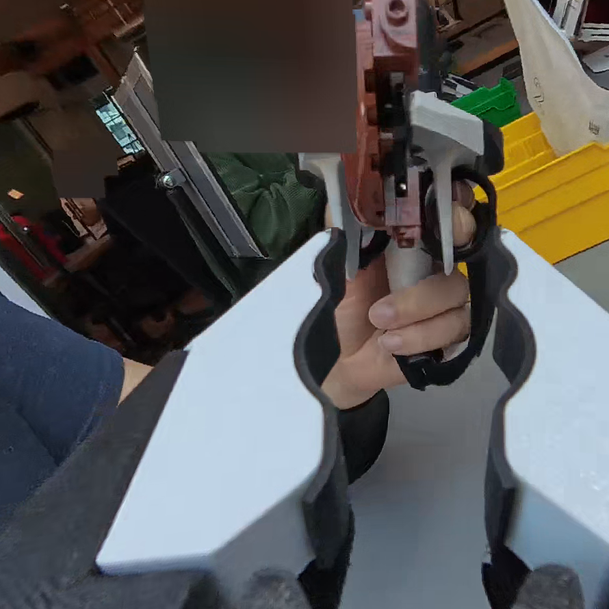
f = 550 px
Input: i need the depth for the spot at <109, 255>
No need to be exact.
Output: It's about 327cm away.
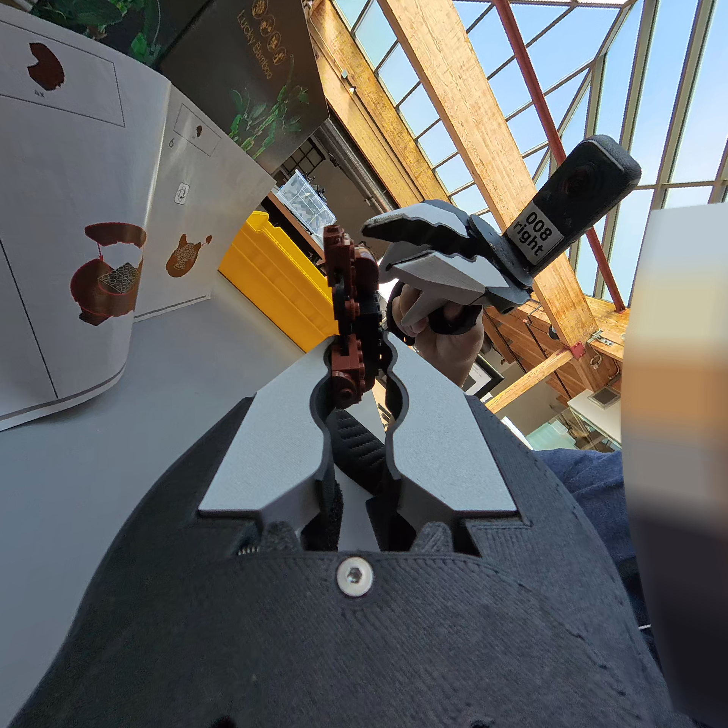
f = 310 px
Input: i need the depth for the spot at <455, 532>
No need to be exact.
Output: It's about 6cm away.
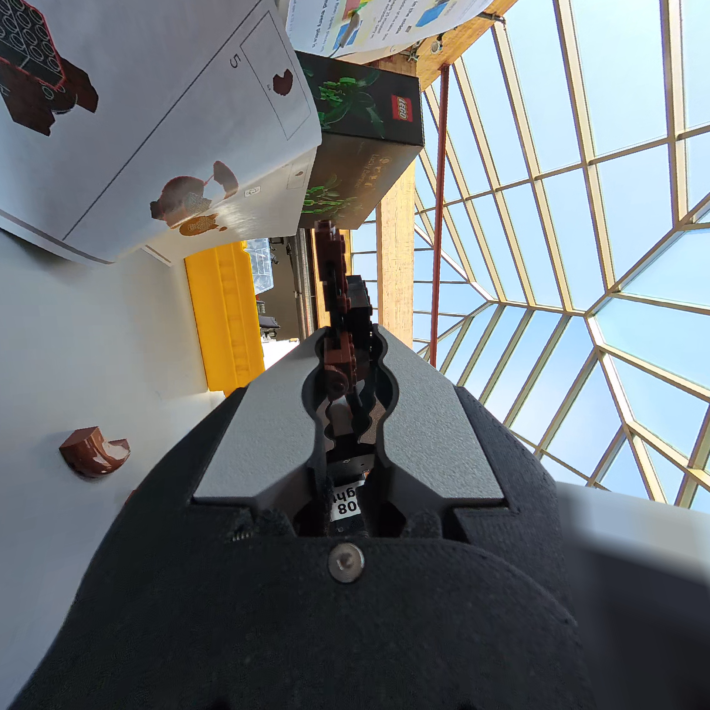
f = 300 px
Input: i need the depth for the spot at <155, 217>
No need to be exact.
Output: It's about 17cm away.
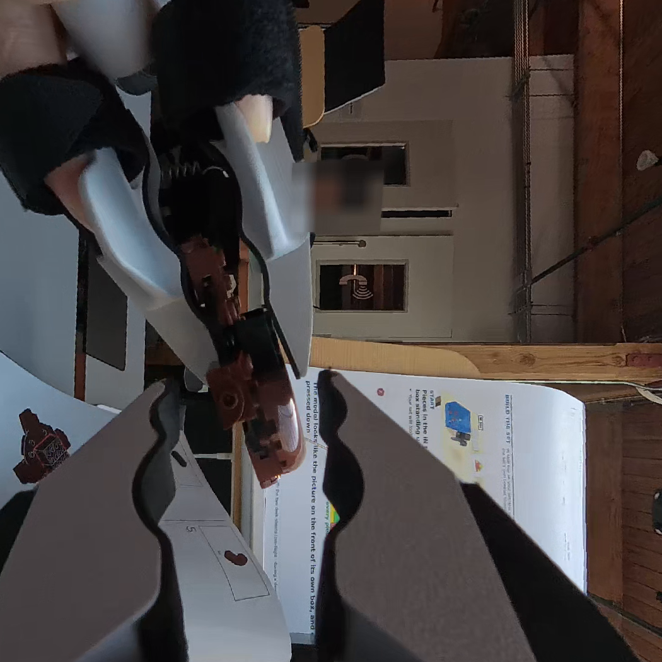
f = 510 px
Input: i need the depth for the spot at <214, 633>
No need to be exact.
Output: It's about 24cm away.
